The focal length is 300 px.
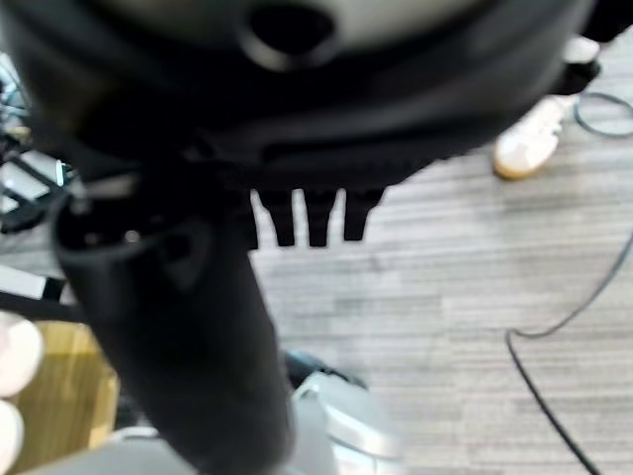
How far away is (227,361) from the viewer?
73mm

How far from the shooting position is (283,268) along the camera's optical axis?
2.113ft

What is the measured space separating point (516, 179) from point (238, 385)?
0.708 m

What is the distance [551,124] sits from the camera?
0.597 meters

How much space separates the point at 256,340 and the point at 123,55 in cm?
6.5

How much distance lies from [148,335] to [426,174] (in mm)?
679

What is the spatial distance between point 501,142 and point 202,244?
0.728m

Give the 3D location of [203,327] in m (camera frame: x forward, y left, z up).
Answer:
(0.065, 0.024, -0.017)

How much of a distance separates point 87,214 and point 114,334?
2.5 centimetres

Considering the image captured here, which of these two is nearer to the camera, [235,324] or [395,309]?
[235,324]

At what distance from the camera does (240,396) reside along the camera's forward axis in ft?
0.265

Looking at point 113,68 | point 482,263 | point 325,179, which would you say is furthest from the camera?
point 482,263

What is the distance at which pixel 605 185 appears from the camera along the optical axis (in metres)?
0.570

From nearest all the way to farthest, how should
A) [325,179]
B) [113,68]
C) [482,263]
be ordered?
[113,68]
[325,179]
[482,263]

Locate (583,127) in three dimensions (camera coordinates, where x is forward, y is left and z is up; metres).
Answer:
(0.615, -0.556, 0.251)

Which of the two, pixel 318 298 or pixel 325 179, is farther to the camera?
pixel 318 298

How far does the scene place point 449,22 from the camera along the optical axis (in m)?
0.040

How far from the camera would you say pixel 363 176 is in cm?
6.5

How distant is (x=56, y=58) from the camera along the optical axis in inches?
1.62

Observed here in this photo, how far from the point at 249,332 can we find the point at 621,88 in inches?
37.06

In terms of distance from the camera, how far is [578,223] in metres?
0.559

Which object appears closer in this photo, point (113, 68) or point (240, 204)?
point (113, 68)

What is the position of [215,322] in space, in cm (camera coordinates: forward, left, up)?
(6.6, 2.2, -1.6)
